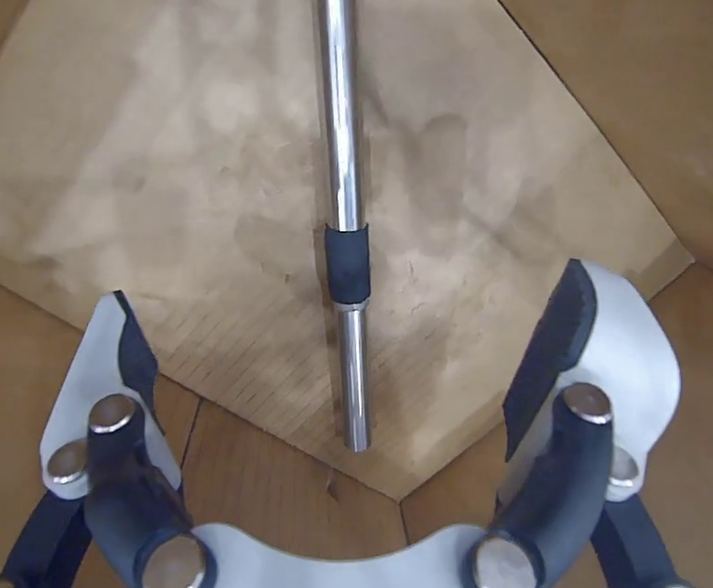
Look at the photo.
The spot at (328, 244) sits 18.0 centimetres from the camera.
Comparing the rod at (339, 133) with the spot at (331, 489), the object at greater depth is the spot at (331, 489).
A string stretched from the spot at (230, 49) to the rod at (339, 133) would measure 4.8 centimetres.
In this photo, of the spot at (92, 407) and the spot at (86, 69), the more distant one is the spot at (86, 69).
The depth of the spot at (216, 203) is 17.5 centimetres.
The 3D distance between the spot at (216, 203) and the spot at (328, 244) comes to 4.8 centimetres.
